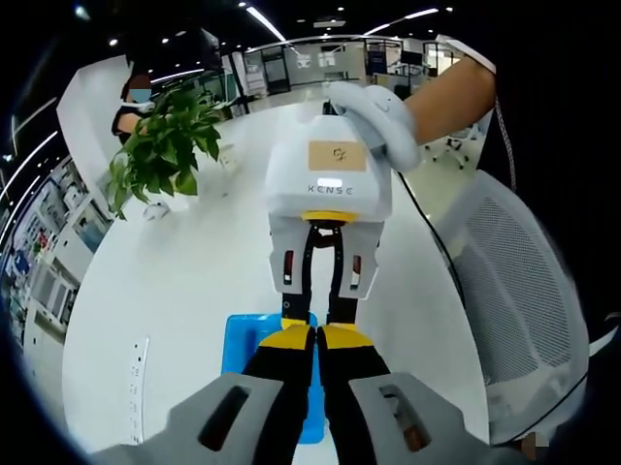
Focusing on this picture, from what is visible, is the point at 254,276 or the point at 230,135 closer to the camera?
the point at 254,276

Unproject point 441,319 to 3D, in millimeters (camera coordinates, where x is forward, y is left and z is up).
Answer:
(245, -191, -128)

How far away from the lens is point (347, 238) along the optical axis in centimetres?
14.8

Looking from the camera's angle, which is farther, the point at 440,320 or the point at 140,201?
the point at 140,201

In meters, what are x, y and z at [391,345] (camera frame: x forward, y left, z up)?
(0.238, -0.106, -0.154)

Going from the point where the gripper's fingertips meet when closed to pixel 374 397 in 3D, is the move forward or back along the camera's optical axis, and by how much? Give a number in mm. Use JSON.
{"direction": "back", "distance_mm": 71}

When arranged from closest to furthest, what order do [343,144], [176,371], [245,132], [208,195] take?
1. [343,144]
2. [176,371]
3. [208,195]
4. [245,132]

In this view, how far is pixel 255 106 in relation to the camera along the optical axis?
4.214 m

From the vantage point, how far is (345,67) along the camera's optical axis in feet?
13.904

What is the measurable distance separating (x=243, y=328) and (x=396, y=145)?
0.287 metres

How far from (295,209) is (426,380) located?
10.93 inches

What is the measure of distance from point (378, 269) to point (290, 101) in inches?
190.44

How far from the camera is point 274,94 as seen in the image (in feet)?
15.746

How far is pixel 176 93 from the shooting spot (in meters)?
0.339

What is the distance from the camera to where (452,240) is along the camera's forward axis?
330 mm

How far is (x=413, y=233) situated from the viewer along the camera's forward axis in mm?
363

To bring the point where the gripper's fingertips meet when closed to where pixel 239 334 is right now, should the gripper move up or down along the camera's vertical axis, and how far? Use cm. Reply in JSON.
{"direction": "down", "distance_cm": 8.4}

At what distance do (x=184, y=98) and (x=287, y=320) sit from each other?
571 mm

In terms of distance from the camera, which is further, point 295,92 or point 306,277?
point 295,92

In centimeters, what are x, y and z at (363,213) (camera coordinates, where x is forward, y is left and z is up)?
(9.3, -2.2, 0.9)

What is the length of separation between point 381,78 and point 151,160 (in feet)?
17.184

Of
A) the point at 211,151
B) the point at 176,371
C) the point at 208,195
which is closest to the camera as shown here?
the point at 176,371

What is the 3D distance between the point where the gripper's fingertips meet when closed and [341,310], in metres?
0.041

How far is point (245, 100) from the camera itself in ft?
4.500

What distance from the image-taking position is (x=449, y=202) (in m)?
1.424

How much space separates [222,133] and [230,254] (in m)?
1.064

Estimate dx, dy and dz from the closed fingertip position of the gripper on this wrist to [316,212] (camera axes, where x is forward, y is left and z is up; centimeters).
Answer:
(-2.1, 0.3, 6.8)
